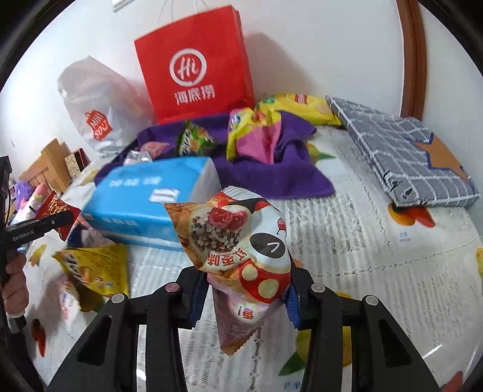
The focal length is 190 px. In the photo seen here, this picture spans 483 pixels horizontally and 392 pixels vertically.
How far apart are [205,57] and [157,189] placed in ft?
0.962

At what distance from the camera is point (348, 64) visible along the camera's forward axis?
0.318 m

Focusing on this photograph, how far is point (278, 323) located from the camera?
116mm

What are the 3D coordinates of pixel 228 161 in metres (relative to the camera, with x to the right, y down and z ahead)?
(-0.024, -0.063, 0.262)

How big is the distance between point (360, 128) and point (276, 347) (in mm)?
299

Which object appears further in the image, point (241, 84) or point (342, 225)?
point (241, 84)

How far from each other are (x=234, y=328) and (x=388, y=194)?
0.223 meters

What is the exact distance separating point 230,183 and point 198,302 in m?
0.150

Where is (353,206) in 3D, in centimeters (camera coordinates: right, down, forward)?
(12.0, 0.1, 18.2)

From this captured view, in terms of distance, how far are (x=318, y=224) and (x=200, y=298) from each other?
13.6 centimetres

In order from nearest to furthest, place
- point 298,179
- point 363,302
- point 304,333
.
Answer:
1. point 363,302
2. point 304,333
3. point 298,179

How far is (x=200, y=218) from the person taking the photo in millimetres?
80

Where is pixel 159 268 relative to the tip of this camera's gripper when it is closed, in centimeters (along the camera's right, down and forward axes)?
(-8.5, 2.6, 3.2)

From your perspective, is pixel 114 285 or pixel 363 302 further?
pixel 114 285

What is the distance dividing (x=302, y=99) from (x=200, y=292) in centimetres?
42.1

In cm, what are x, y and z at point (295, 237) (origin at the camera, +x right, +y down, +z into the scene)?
(4.7, 3.1, 16.8)

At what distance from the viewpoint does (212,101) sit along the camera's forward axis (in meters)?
0.336

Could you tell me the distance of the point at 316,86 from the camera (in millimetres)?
383

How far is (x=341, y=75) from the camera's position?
34.7cm

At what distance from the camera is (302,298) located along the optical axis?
7.2cm

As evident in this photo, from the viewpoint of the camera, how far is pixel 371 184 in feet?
0.655

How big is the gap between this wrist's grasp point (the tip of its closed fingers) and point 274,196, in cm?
9.5

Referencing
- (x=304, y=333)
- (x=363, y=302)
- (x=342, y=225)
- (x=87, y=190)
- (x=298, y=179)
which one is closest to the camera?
(x=363, y=302)

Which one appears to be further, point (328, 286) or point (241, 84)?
point (241, 84)

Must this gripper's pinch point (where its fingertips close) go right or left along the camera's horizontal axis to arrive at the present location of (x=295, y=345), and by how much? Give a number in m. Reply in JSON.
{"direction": "right", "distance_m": 0.034}

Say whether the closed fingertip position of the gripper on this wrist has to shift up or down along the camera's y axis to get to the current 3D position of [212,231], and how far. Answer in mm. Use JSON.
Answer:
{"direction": "up", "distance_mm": 25}

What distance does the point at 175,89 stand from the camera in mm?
323
